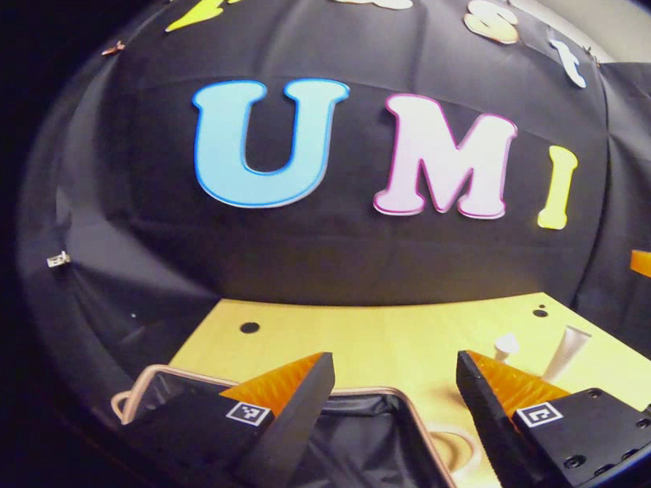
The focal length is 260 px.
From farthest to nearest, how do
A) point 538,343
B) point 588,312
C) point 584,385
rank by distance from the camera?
1. point 588,312
2. point 538,343
3. point 584,385

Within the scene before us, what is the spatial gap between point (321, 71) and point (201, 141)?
12.55 inches

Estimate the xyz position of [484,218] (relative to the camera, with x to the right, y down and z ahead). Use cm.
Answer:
(40.0, -7.4, 56.4)

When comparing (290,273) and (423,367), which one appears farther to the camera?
(290,273)

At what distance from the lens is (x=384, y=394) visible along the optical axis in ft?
1.107

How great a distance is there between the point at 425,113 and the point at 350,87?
0.594 ft

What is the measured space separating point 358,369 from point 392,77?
72.9cm

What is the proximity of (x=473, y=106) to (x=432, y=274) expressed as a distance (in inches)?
20.31

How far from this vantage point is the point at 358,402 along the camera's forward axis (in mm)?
337

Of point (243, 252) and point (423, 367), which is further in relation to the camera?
point (243, 252)

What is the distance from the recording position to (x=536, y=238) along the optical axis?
1.888 feet

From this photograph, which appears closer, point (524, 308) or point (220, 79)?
point (220, 79)

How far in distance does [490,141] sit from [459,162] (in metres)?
0.109

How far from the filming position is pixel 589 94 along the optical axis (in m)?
0.363

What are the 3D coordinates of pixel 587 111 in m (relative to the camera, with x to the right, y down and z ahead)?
(0.815, -0.533, 0.394)

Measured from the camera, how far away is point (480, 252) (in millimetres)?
606

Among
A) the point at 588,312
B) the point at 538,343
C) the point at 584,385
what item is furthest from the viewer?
the point at 588,312

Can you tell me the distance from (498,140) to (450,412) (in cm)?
69.5

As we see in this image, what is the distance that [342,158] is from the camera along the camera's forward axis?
20.83 inches

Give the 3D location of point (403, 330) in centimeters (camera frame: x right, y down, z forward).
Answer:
(18.9, 25.7, 61.3)

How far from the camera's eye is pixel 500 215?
0.552 metres

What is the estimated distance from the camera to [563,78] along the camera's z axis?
1.213ft

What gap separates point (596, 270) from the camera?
1.868 feet
